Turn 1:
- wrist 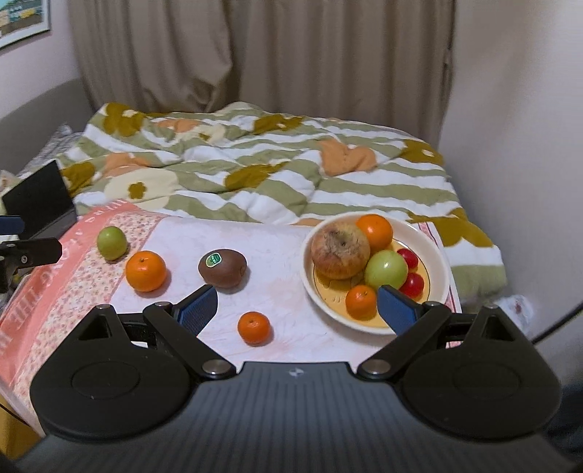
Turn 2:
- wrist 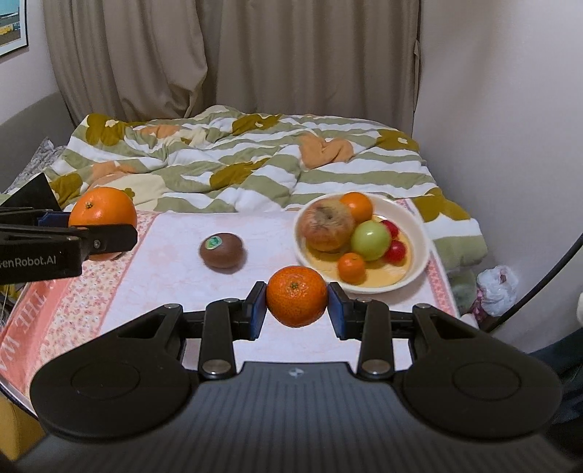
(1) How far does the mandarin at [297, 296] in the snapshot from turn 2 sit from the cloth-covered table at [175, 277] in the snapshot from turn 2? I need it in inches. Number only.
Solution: 11.4
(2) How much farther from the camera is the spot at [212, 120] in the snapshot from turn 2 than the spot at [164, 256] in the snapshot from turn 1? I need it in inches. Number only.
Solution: 33.4
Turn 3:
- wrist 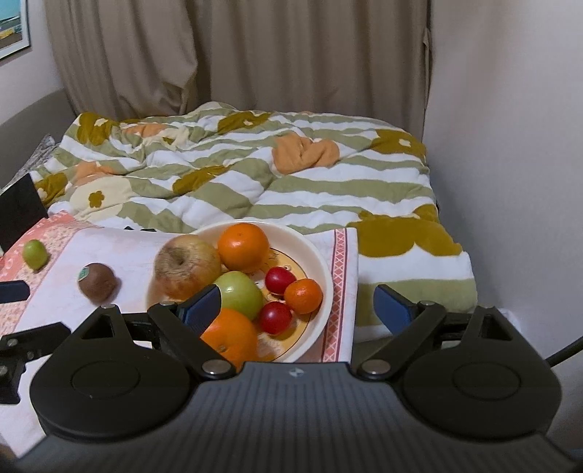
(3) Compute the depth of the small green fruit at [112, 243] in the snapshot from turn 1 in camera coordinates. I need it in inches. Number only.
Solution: 13.6
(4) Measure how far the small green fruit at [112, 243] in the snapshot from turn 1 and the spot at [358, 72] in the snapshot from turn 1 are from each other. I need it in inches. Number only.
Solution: 51.9
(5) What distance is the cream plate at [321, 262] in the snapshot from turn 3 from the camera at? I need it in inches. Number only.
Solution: 11.0
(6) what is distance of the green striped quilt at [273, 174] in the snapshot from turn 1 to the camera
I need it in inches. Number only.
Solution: 31.5
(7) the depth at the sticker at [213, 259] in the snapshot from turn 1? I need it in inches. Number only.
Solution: 12.7
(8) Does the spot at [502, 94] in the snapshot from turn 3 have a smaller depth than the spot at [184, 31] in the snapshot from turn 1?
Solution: Yes
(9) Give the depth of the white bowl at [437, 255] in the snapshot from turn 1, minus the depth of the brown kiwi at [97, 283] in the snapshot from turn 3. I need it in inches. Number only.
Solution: 3.1
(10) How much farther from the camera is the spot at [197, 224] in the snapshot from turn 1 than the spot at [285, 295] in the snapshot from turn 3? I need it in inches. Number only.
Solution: 6.9
